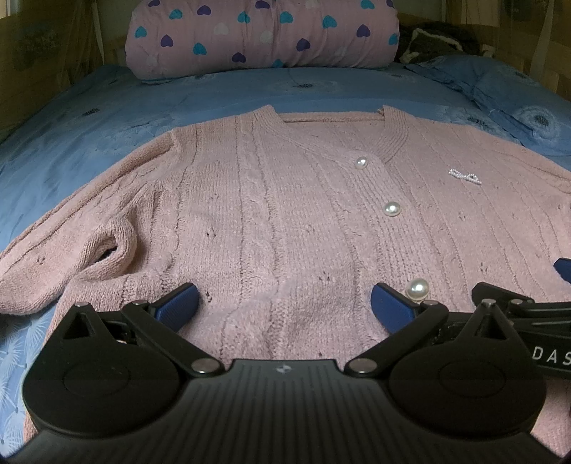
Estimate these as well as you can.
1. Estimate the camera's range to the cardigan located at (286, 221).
About 18.4 cm
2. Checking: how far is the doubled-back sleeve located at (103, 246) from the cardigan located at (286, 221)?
About 13.0 cm
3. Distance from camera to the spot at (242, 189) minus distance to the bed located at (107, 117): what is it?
About -25.5 cm
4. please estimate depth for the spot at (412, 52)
About 83.5 cm
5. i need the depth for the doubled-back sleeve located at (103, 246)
About 15.2 cm
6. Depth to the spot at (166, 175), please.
About 22.3 cm
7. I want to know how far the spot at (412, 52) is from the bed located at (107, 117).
About 109.8 cm
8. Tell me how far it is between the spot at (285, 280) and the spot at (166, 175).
About 15.4 cm
